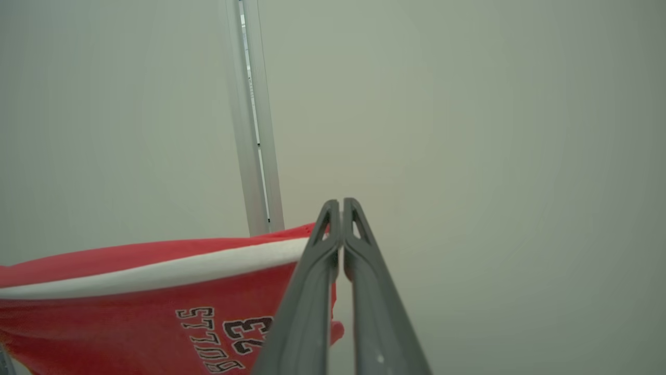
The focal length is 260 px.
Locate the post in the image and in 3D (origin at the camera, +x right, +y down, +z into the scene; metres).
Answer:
(255, 130), at (-0.152, -0.108, 0.498)

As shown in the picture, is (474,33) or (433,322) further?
(433,322)

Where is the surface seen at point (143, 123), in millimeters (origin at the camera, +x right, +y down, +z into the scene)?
(-405, -133, 538)

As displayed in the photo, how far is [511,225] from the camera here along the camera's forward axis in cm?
43.4

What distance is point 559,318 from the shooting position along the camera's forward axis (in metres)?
0.437

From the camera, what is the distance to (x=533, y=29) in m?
0.395

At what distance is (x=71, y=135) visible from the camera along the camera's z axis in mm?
575

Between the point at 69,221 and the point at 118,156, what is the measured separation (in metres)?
0.234

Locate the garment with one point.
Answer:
[130, 317]

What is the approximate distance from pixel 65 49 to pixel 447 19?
81.1 centimetres

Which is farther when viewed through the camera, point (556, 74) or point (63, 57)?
point (63, 57)

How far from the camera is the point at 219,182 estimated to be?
52.6 cm

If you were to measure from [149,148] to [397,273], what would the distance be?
574mm

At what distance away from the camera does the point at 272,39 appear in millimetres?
469

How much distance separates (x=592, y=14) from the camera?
37.6 cm

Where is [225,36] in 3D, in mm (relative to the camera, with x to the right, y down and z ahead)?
(-208, -289, 487)

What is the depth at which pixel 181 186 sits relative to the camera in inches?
21.32

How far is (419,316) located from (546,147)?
1.204ft
